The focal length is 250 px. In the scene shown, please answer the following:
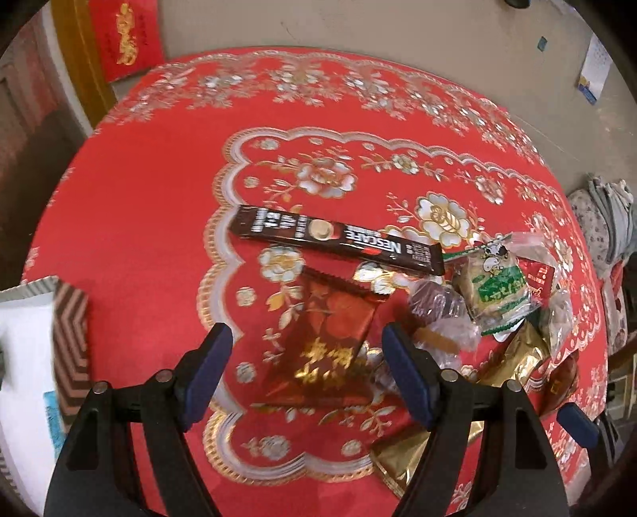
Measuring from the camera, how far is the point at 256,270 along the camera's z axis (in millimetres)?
151

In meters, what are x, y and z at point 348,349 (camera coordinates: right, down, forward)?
(0.020, 0.041, 0.108)

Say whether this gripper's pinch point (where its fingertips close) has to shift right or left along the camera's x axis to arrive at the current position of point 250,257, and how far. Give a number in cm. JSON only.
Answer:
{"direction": "left", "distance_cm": 3.6}

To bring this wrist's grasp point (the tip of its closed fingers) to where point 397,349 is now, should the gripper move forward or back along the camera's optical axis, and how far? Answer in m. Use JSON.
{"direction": "back", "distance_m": 0.038}

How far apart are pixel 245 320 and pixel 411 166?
0.200m

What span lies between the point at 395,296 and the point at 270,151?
0.155 m

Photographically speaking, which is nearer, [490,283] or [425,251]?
[490,283]

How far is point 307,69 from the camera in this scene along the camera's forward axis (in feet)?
0.944

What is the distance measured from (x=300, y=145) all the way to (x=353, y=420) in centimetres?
21.6

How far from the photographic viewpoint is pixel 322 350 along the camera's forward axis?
0.106 m

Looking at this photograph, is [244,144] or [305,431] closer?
[305,431]

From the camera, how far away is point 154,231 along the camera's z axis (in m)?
0.156

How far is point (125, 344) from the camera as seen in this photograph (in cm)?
12.0

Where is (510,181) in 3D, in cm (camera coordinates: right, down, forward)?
(28.3, -11.0, 23.9)

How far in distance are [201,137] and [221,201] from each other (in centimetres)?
8.9

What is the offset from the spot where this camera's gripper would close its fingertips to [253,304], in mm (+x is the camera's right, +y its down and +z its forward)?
(-31, -9, 12)

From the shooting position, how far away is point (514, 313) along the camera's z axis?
11.9 centimetres

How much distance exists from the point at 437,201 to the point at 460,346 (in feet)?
0.462

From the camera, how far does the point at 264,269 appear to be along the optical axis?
0.500ft

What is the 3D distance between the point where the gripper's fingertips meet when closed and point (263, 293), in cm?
3.4

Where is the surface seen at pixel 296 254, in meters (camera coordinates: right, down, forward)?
(-0.006, -0.004, 0.158)

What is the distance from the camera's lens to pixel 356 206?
18.1 centimetres

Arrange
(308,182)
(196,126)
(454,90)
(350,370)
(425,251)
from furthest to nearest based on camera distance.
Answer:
1. (454,90)
2. (196,126)
3. (308,182)
4. (425,251)
5. (350,370)

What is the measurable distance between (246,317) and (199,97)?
273 mm

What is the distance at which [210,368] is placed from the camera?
8.4 centimetres

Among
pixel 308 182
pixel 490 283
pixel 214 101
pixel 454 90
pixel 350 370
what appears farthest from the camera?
pixel 454 90
